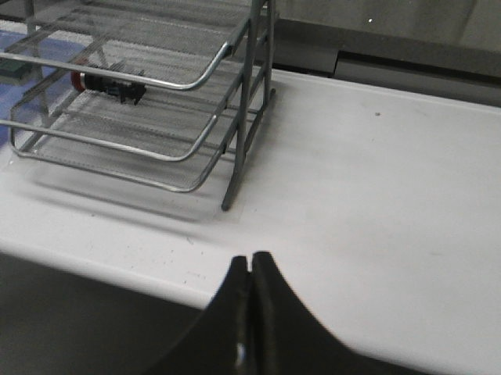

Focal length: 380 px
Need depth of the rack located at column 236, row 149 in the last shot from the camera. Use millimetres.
472mm
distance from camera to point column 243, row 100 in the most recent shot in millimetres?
440mm
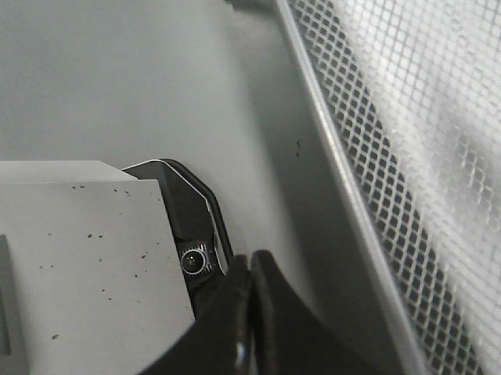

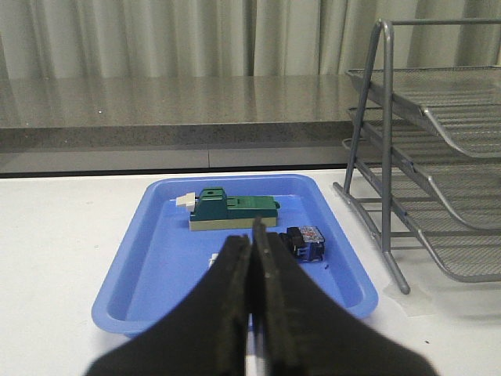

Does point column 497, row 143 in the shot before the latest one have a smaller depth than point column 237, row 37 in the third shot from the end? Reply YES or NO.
YES
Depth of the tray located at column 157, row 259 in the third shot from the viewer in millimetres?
468mm
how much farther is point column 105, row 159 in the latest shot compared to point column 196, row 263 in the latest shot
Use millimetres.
257mm
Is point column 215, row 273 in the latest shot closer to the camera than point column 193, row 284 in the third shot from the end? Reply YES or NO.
YES
